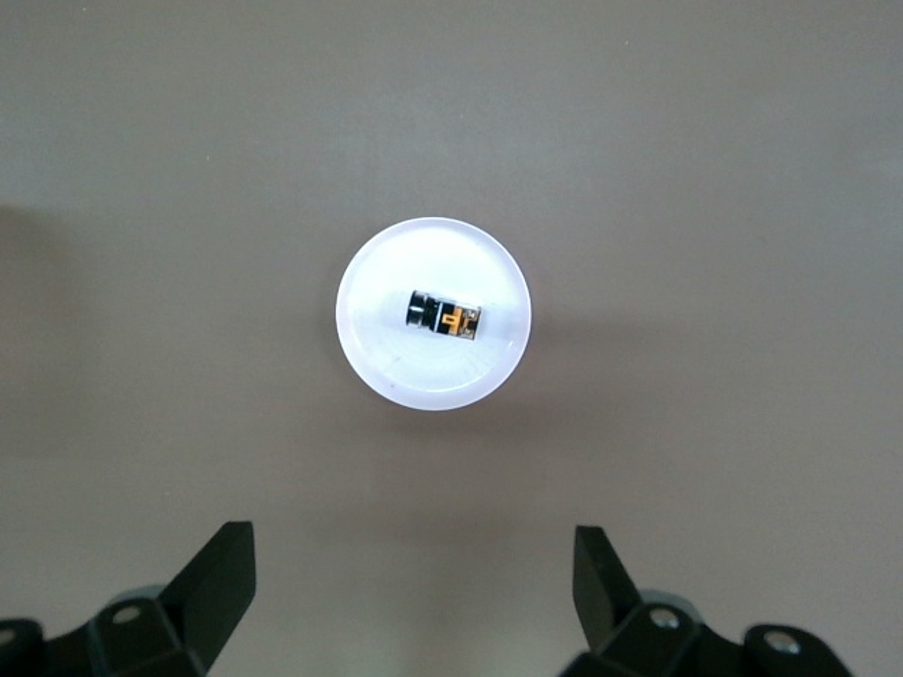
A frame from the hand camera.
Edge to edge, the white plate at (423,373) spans 185 millimetres.
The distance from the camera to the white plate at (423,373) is 545 millimetres.
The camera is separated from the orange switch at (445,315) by 500 millimetres.
